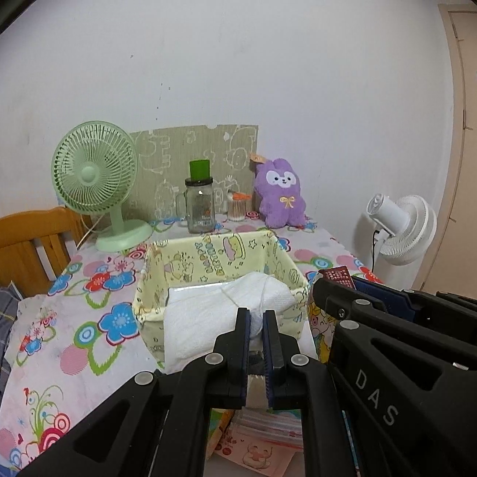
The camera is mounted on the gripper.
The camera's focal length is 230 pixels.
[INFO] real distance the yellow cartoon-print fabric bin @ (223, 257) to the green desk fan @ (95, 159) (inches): 13.0
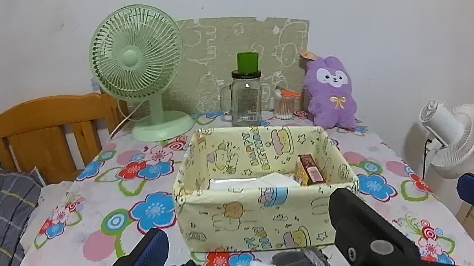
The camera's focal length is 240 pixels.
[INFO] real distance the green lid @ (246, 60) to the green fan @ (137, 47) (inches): 9.7
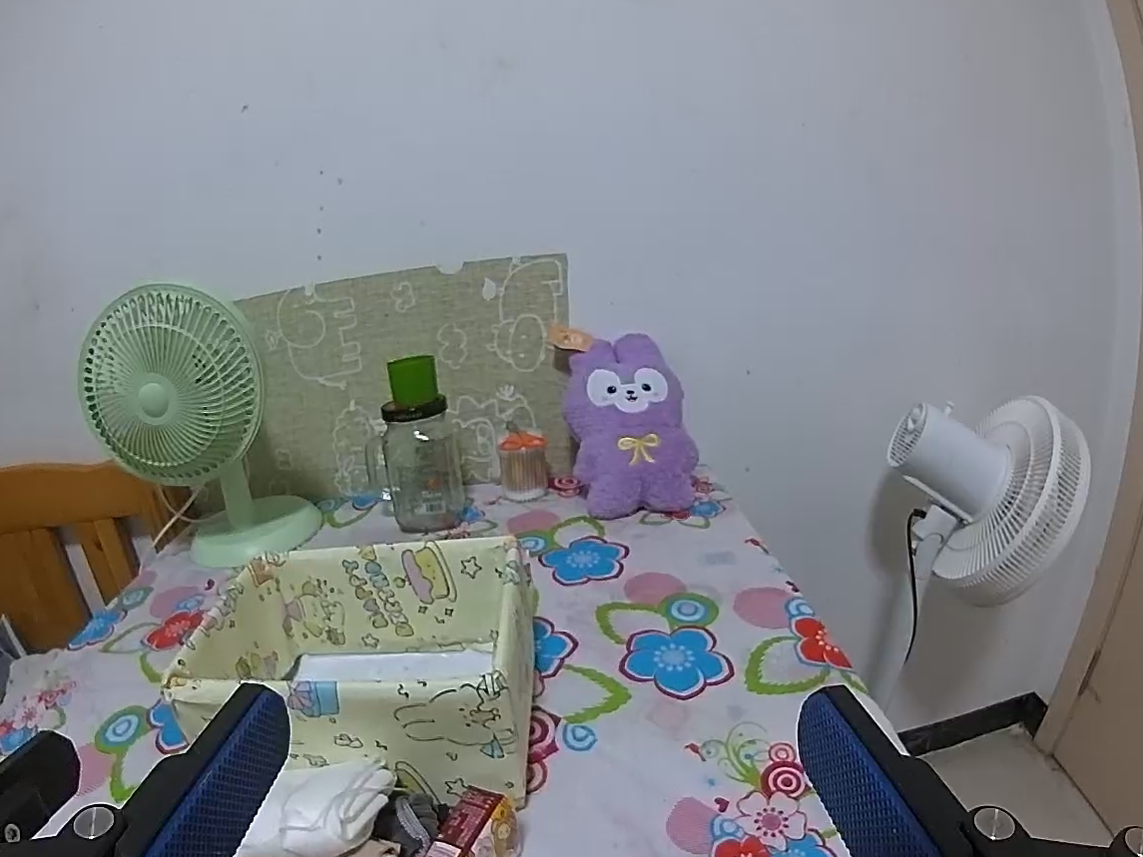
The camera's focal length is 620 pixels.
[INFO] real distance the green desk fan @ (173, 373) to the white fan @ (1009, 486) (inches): 36.3
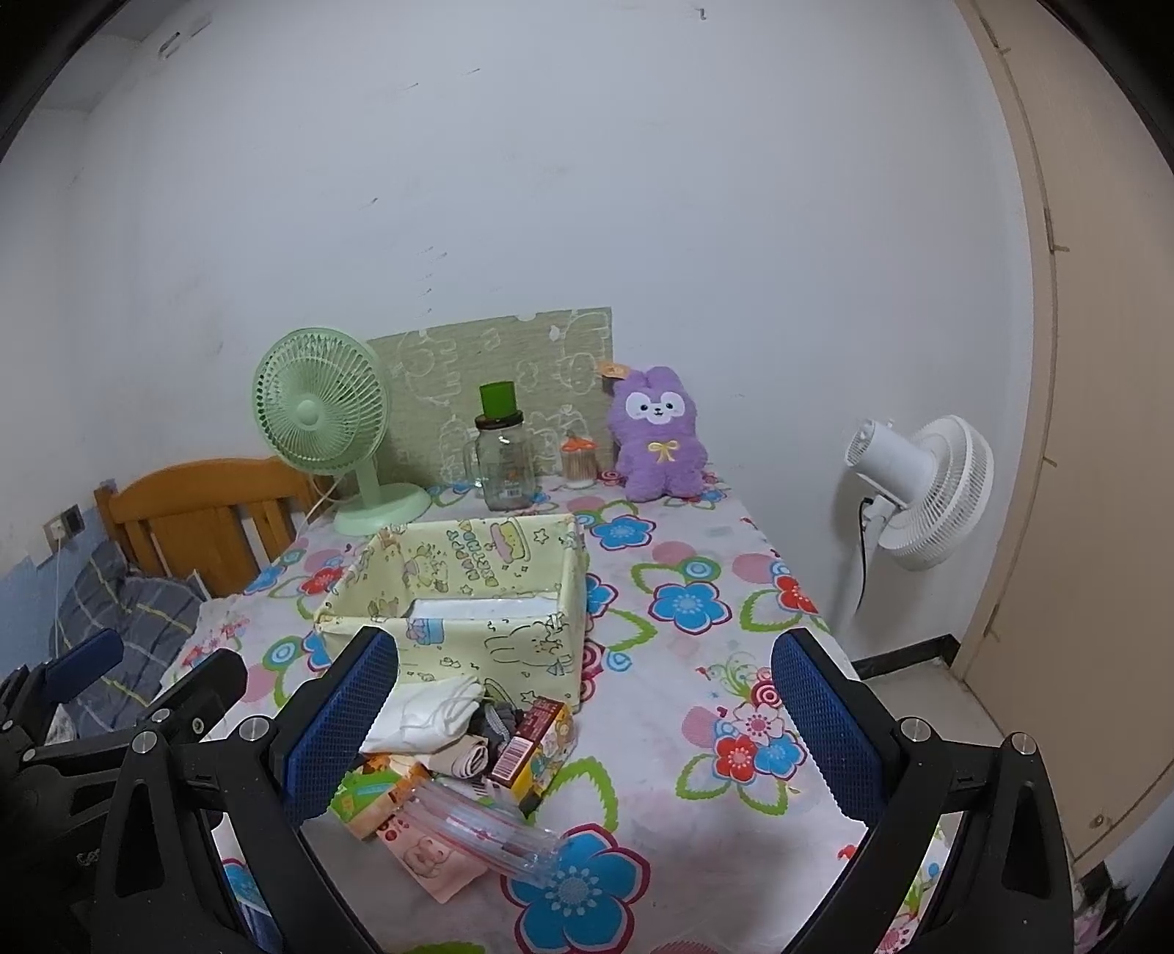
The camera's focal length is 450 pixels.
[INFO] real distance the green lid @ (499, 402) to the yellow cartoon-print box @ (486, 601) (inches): 11.9
